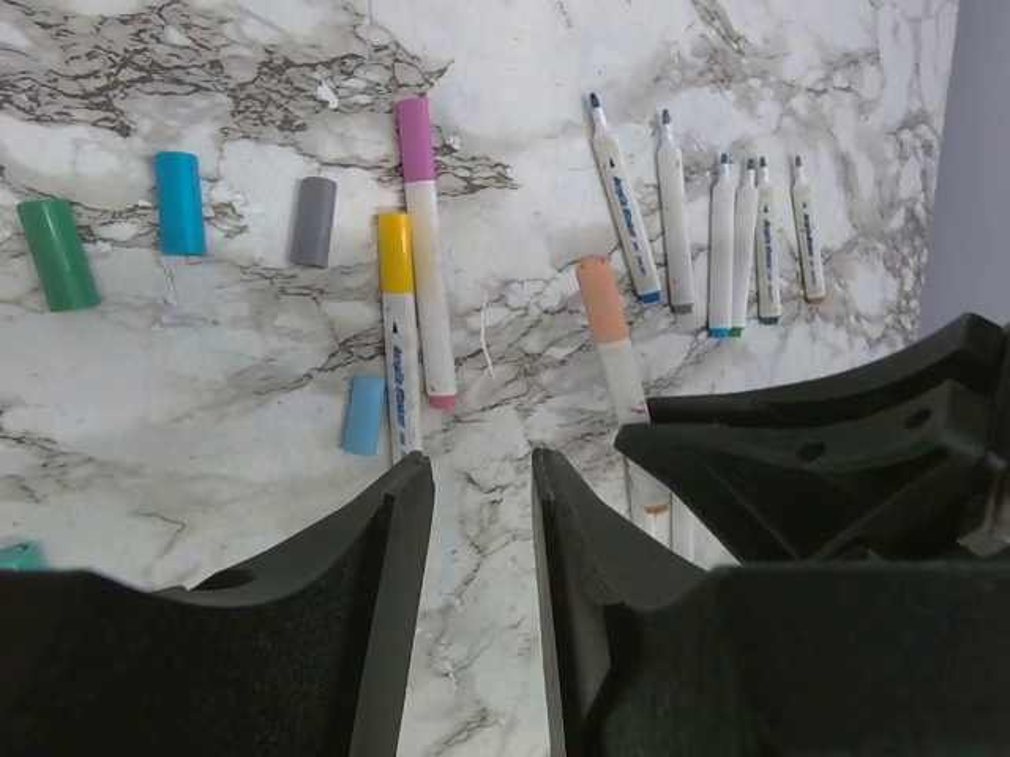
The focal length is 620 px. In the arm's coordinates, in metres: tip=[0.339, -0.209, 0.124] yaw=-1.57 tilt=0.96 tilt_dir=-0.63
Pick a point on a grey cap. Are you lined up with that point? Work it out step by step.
Grey cap: pixel (317, 193)
Spot straight below the gripper: (303, 405)
Offset right in the picture ~ 0.005 m
Offset up in the picture ~ 0.075 m
Picture right, in the arm's axes = (cos(yaw), sin(yaw)) = (cos(-1.57), sin(-1.57)) = (0.001, -1.000)
Picture up, in the arm's axes = (-sin(yaw), cos(yaw)) = (1.000, 0.001)
Move = offset right * picture right + offset up * picture up = 0.005 * (0.001, -1.000) + 0.075 * (1.000, 0.001) = (0.075, -0.005) m
Goal = tip + move = (0.339, -0.209) + (0.075, -0.005) = (0.414, -0.214) m
Length of the move = sqrt(0.075**2 + (-0.005)**2) = 0.075 m
Lined up (within 0.02 m)? 0.075 >= 0.02, so no
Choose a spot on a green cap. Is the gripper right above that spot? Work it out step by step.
Green cap: pixel (48, 220)
Spot straight below the gripper: (303, 405)
Offset right in the picture ~ -0.072 m
Offset up in the picture ~ 0.061 m
Picture right, in the arm's axes = (cos(yaw), sin(yaw)) = (cos(-1.57), sin(-1.57)) = (0.001, -1.000)
Picture up, in the arm's axes = (-sin(yaw), cos(yaw)) = (1.000, 0.001)
Move = offset right * picture right + offset up * picture up = -0.072 * (0.001, -1.000) + 0.061 * (1.000, 0.001) = (0.061, 0.072) m
Goal = tip + move = (0.339, -0.209) + (0.061, 0.072) = (0.400, -0.137) m
Length of the move = sqrt(0.061**2 + 0.072**2) = 0.094 m
Lined up (within 0.02 m)? 0.094 >= 0.02, so no
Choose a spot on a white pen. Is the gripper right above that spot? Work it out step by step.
White pen: pixel (611, 164)
Spot straight below the gripper: (303, 405)
Offset right in the picture ~ 0.157 m
Offset up in the picture ~ 0.103 m
Picture right, in the arm's axes = (cos(yaw), sin(yaw)) = (cos(-1.57), sin(-1.57)) = (0.001, -1.000)
Picture up, in the arm's axes = (-sin(yaw), cos(yaw)) = (1.000, 0.001)
Move = offset right * picture right + offset up * picture up = 0.157 * (0.001, -1.000) + 0.103 * (1.000, 0.001) = (0.103, -0.157) m
Goal = tip + move = (0.339, -0.209) + (0.103, -0.157) = (0.442, -0.366) m
Length of the move = sqrt(0.103**2 + (-0.157)**2) = 0.188 m
Lined up (within 0.02 m)? 0.188 >= 0.02, so no
